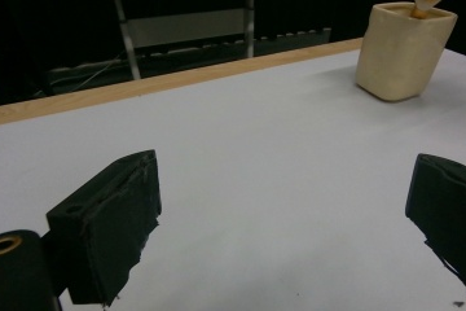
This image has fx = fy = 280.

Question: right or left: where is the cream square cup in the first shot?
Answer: right

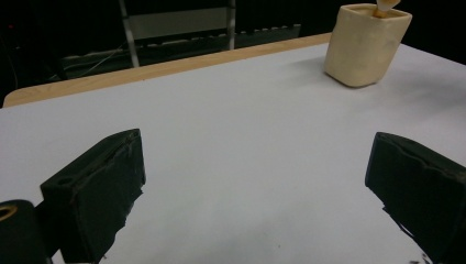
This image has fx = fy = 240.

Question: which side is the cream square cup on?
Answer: right

